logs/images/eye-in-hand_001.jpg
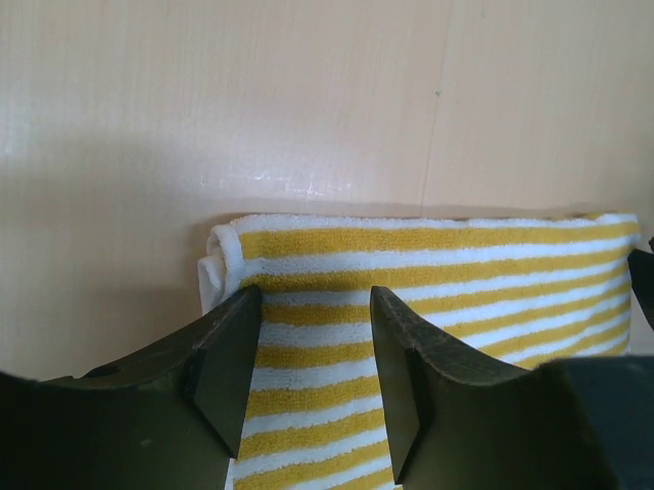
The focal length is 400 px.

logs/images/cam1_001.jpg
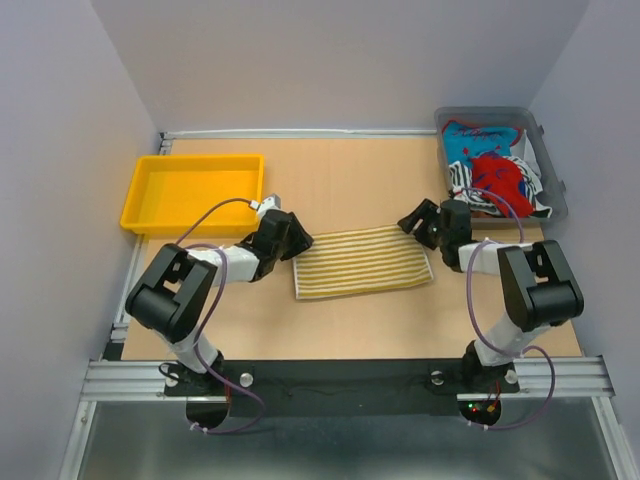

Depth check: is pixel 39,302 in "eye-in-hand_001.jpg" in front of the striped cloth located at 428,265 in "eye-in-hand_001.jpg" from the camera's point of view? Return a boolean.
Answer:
True
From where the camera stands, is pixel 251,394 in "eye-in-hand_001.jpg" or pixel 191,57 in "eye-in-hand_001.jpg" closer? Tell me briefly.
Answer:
pixel 191,57 in "eye-in-hand_001.jpg"
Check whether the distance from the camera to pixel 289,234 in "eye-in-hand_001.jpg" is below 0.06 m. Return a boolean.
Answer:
False
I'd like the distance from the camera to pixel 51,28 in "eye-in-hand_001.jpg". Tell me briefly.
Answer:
0.106 m.
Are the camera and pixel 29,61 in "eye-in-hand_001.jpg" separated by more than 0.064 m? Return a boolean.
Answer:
True
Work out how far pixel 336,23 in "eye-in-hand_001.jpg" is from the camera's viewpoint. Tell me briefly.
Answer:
Depth: 0.155 m.
